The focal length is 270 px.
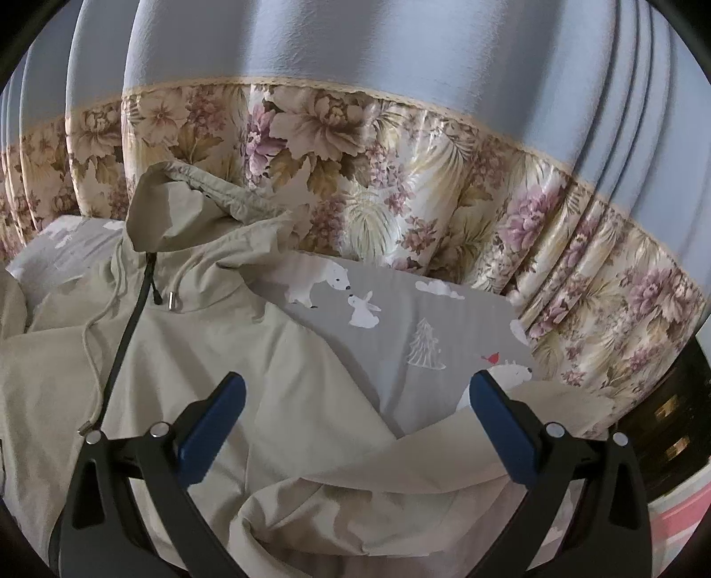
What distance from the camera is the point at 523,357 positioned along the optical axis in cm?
32.3

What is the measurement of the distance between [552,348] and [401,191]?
1.812 feet

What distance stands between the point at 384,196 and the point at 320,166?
0.114 m

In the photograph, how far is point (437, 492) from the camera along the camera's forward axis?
0.146 metres

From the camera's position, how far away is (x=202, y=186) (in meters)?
0.341

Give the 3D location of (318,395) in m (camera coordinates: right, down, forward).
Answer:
(-0.034, 0.093, 0.235)

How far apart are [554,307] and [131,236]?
2.419 feet

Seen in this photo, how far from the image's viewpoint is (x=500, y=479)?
6.45 inches

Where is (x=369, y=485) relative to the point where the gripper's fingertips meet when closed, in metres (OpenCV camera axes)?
(0.007, 0.084, 0.011)

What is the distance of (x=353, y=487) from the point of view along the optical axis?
13.5cm

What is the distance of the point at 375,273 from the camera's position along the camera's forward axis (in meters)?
0.394

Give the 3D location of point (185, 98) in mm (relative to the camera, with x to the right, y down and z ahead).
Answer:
(-276, -313, 293)

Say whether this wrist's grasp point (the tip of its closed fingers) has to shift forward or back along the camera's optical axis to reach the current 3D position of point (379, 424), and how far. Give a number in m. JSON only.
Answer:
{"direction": "forward", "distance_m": 0.097}

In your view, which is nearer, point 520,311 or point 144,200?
point 144,200

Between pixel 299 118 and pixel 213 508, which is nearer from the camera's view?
pixel 213 508

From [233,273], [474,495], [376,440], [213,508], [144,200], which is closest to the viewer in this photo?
[213,508]

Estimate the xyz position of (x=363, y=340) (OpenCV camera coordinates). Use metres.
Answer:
(0.008, 0.053, 0.298)

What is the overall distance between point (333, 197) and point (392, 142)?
14.8 centimetres

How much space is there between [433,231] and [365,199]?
12.4 cm

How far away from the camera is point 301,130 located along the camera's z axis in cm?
34.2

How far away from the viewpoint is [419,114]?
0.298 metres

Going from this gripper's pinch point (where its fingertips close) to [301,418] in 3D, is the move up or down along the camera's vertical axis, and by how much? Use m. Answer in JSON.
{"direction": "down", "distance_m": 0.073}

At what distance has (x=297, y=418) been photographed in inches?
8.50

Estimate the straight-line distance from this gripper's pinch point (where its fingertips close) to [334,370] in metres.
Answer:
0.131

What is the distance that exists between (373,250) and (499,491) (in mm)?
388

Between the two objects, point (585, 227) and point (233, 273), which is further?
point (585, 227)

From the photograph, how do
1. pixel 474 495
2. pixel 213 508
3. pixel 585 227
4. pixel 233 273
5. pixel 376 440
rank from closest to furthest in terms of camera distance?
pixel 213 508 → pixel 474 495 → pixel 376 440 → pixel 233 273 → pixel 585 227
